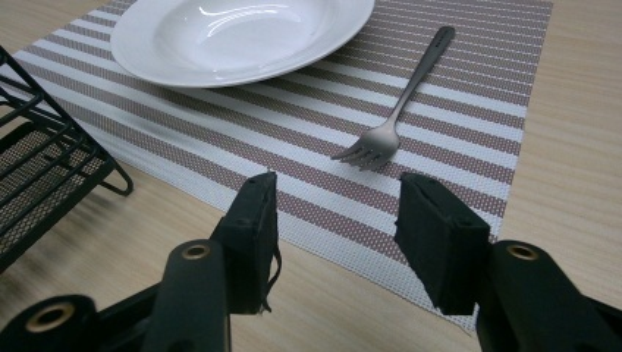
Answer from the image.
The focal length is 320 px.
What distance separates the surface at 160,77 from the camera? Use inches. Around 8.2 inches.
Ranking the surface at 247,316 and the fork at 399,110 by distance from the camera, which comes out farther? The fork at 399,110.
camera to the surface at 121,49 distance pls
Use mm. Around 234 millimeters.
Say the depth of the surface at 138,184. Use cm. Around 19.8 centimeters.
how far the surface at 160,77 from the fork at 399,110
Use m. Around 0.158 meters.
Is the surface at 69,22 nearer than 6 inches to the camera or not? No.
